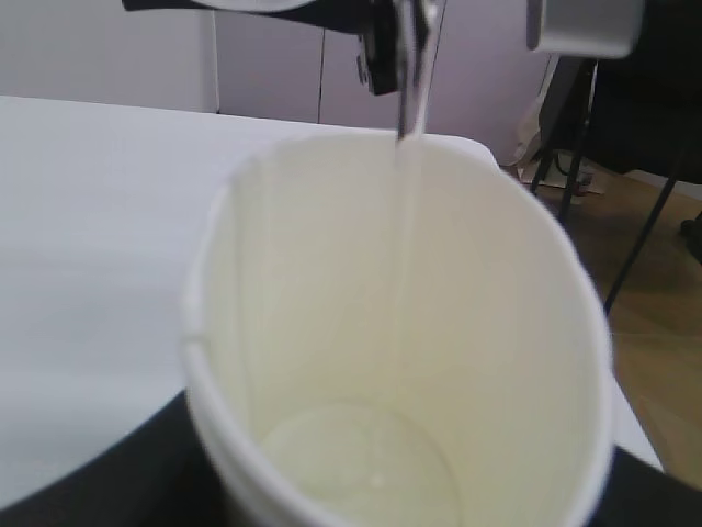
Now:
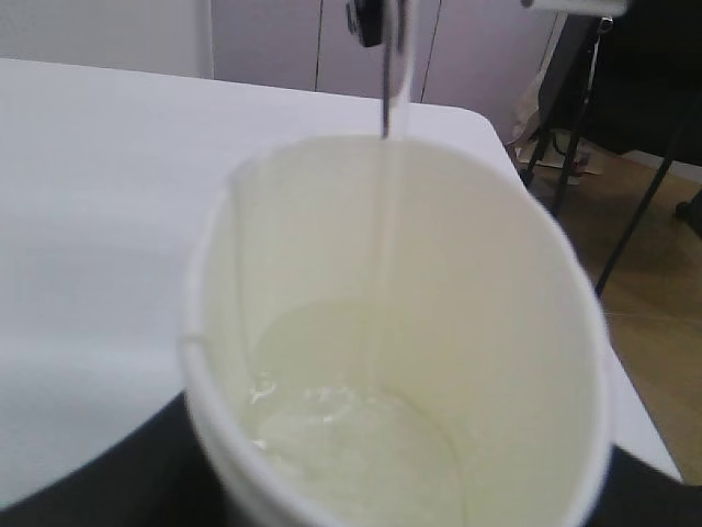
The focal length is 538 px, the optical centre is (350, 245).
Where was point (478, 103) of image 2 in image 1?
[480, 126]
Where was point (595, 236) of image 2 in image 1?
[600, 255]
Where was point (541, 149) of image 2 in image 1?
[543, 170]
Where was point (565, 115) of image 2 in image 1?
[566, 137]
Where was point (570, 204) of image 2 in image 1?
[575, 224]
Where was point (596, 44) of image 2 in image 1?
[594, 67]
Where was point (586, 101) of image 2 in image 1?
[586, 122]
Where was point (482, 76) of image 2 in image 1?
[482, 99]
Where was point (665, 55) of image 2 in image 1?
[664, 76]
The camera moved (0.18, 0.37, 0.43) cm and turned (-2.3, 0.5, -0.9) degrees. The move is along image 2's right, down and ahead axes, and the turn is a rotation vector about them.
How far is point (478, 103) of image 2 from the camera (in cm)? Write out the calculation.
In image 1: (480, 126)
Lens distortion: small
With the camera's turn undone = (480, 126) rotated by (2.3, -0.5, 0.9) degrees = (478, 105)
Parallax in y = 105 - 103 = 2 px, too small to triangulate
Depth by eye ≈ 183.8 cm
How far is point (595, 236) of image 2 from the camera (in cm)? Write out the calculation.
In image 1: (600, 255)
Lens distortion: small
With the camera's turn undone = (600, 255) rotated by (2.3, -0.5, 0.9) degrees = (594, 237)
Parallax in x = 594 - 595 = -1 px, too small to triangulate
Depth by eye ≈ 165.6 cm
